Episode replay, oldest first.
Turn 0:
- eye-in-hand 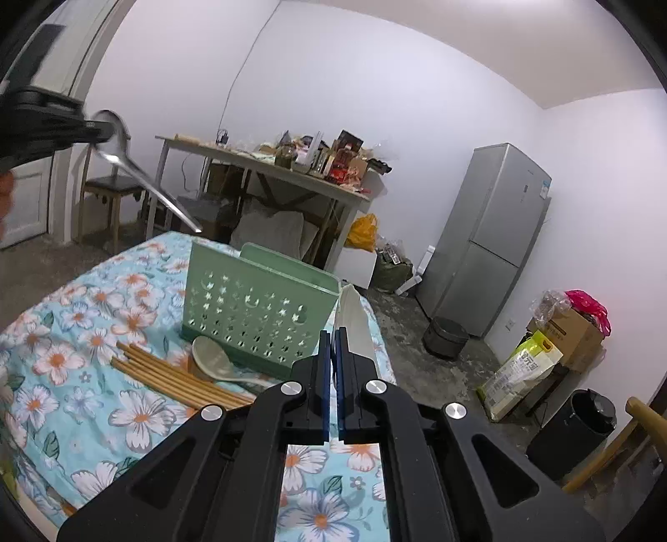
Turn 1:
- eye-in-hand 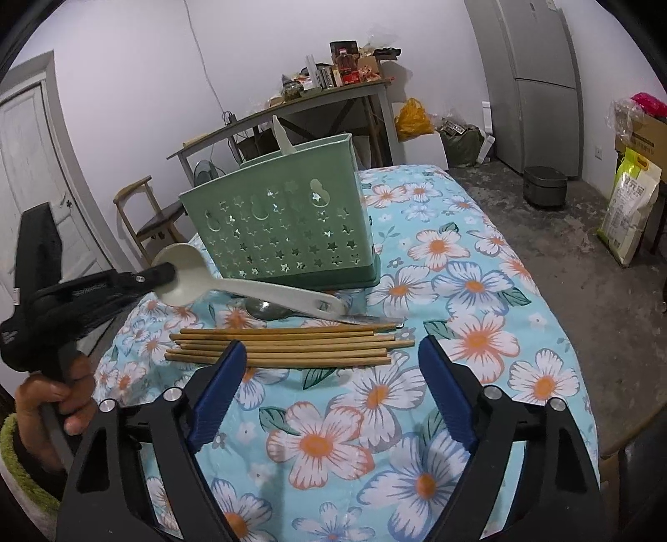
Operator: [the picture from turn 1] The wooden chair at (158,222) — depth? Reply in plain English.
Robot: That's 125 cm.
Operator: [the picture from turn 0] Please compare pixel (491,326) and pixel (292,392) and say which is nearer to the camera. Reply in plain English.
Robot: Pixel (292,392), I think.
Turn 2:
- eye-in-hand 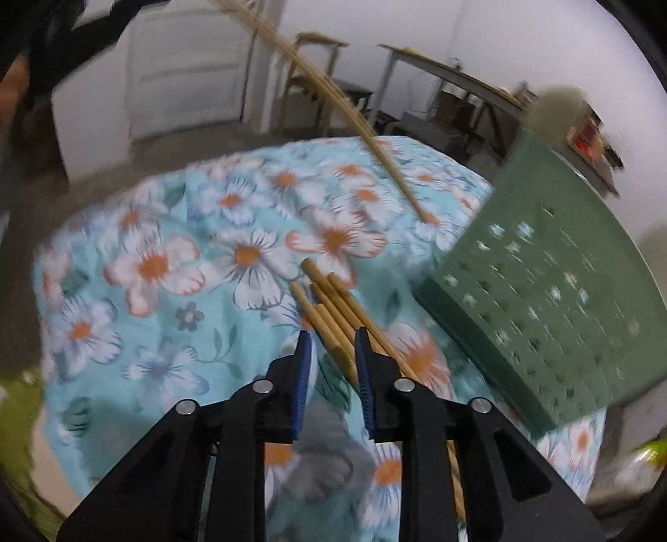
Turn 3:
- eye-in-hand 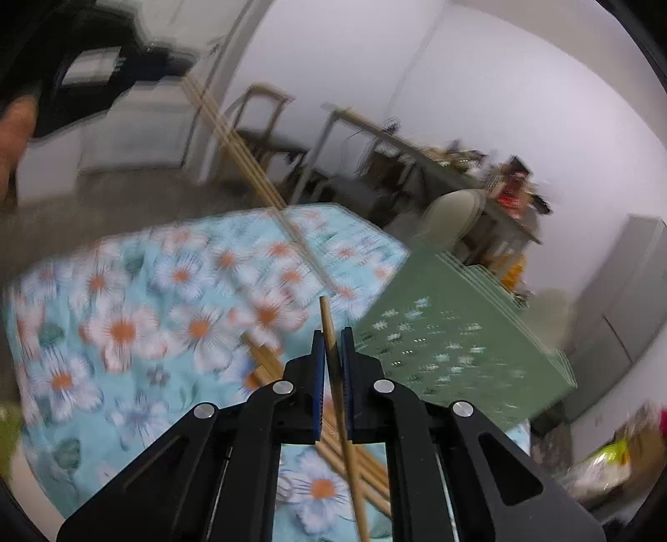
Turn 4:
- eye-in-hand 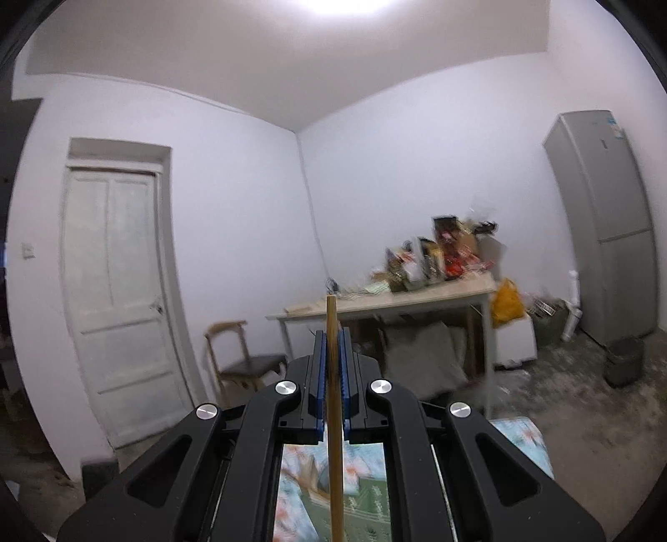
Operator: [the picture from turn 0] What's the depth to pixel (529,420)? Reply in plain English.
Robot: 108 cm or so.
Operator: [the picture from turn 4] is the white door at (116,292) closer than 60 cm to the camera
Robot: No
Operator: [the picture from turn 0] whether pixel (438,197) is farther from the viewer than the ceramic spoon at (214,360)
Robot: Yes
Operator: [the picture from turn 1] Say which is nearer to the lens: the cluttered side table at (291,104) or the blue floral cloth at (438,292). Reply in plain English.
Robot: Closer: the blue floral cloth
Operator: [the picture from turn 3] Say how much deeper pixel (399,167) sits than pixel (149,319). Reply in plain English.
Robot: 174 cm farther.
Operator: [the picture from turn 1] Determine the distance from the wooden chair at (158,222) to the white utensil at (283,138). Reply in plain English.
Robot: That's roughly 145 cm.
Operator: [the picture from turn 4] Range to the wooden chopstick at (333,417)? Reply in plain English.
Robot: Its depth is about 10 cm.
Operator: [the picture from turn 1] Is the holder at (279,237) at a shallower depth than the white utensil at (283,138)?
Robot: No
